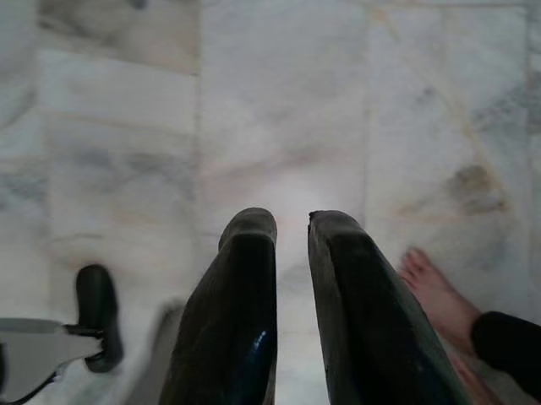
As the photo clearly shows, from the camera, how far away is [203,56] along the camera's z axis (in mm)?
659

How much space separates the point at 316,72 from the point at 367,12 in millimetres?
158

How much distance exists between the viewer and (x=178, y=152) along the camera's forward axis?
0.654 metres

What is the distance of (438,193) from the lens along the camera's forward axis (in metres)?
0.665

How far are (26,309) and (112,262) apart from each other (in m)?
0.185

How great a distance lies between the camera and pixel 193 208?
65.2 cm

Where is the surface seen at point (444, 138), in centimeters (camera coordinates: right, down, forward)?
(34.1, -12.1, 66.5)

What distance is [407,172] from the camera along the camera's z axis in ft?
2.173

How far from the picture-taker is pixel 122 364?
2.134ft

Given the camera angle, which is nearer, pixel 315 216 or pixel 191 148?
pixel 315 216

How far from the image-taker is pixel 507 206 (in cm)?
66.9

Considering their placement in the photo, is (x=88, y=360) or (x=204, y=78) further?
(x=204, y=78)

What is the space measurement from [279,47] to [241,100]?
5.06 inches

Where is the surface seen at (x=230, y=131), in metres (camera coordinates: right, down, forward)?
(-0.076, -0.133, 0.657)

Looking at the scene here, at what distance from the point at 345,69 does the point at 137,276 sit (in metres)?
0.566

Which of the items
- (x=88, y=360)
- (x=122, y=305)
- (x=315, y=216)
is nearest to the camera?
(x=315, y=216)

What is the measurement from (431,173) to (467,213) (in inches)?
4.22

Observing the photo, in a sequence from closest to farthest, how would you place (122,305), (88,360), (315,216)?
(315,216)
(88,360)
(122,305)

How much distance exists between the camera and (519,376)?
51.2cm

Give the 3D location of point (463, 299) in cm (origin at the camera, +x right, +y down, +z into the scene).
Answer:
(36.0, 18.5, 63.1)

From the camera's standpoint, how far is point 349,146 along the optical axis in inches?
26.02

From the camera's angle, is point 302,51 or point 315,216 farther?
point 302,51

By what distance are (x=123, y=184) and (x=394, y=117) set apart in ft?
1.763
